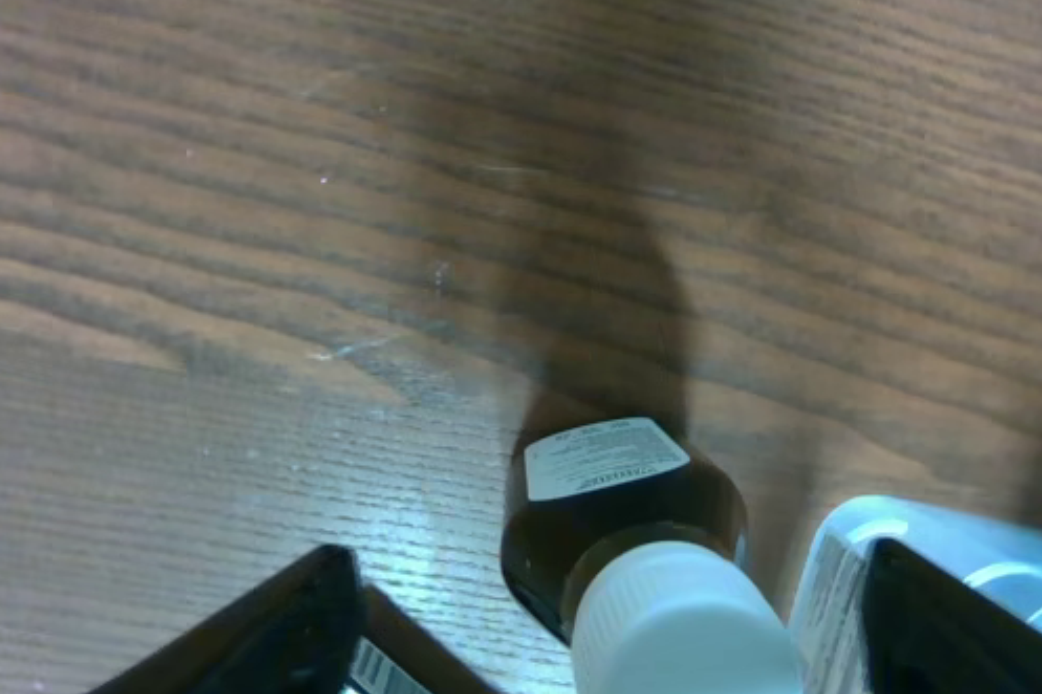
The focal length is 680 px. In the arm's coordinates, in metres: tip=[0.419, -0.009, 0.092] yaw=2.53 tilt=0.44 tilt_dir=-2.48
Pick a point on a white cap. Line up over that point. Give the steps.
White cap: at (680, 638)
Spot straight below the gripper: (566, 513)
Gap right in the image: about 0.011 m
Gap up in the image: about -0.003 m
Image right, in the arm's axes = (cos(yaw), sin(yaw)) = (cos(2.53), sin(2.53)) = (-0.819, 0.574)
Image up, in the arm's axes = (-sin(yaw), cos(yaw)) = (-0.574, -0.819)
Move = gap right * image right + gap up * image up = 0.011 * (-0.819, 0.574) + (-0.003) * (-0.574, -0.819) = (-0.007, 0.009) m
Goal = tip + move = (0.419, -0.009) + (-0.007, 0.009) = (0.412, 0.000) m
Length of the move = sqrt((-0.007)^2 + 0.009^2) = 0.011 m
Lined up before moving (within 0.02 m)? 0.011 < 0.02, so yes
